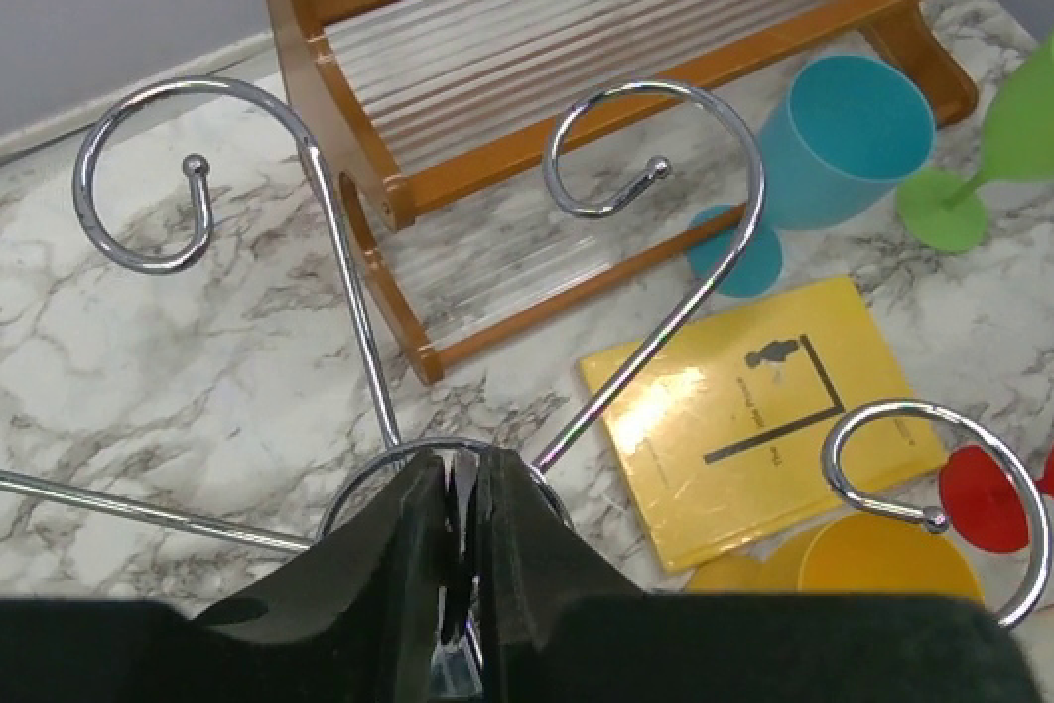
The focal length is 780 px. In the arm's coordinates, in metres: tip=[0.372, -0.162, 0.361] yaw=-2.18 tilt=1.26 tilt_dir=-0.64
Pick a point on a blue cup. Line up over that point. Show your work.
Blue cup: pixel (852, 130)
Going straight down, the gripper lands at: (426, 614)
Error right in the image ~ 0.242 m
Error up in the image ~ 0.266 m
Image right, in the arm's axes = (cos(yaw), sin(yaw)) = (cos(-2.18), sin(-2.18)) = (-0.572, -0.820)
Image up, in the arm's axes = (-sin(yaw), cos(yaw)) = (0.820, -0.572)
Move = error right * image right + error up * image up = 0.242 * (-0.572, -0.820) + 0.266 * (0.820, -0.572) = (0.080, -0.351) m
Goal = tip + move = (0.372, -0.162) + (0.080, -0.351) = (0.452, -0.513) m
Distance to move = sqrt(0.080**2 + (-0.351)**2) = 0.360 m
Lined up already (within 0.02 m)? 0.360 >= 0.02, so no
